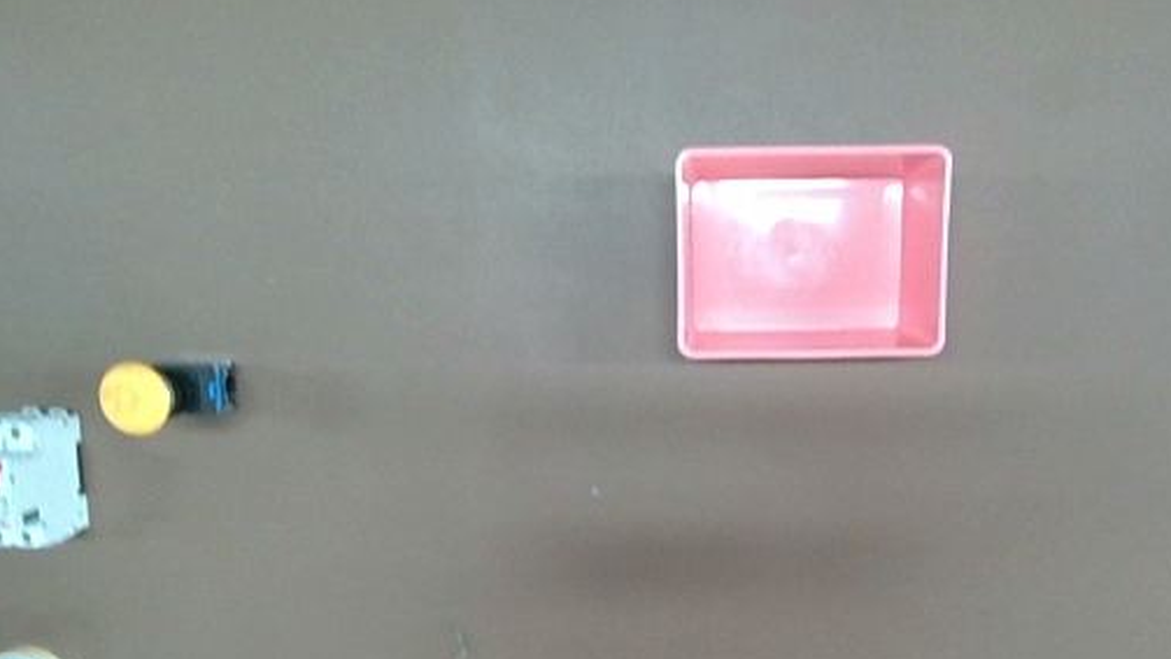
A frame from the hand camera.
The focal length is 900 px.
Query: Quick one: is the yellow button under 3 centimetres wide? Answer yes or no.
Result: No
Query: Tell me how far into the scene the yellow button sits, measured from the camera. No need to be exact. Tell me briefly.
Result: In camera coordinates, the yellow button has a depth of 49 centimetres.
